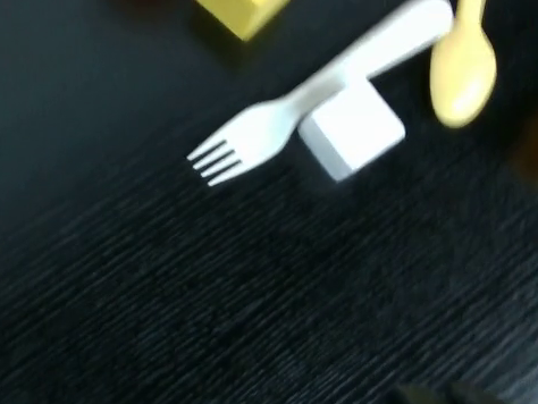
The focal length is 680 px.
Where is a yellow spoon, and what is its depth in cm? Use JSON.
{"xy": [463, 69], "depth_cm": 34.1}
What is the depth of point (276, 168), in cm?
33.9
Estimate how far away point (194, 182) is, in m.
0.34
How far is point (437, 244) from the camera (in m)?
0.34
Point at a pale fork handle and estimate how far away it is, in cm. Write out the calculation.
Pixel: (420, 22)
Endpoints: (358, 39), (383, 72)
Apparent size = √((383 − 358)² + (72 − 39)²) = 41 px
True size ≈ 2.1 cm
Depth = focal length × true size / apparent size = 680 × 2.1 / 41 = 34.8 cm
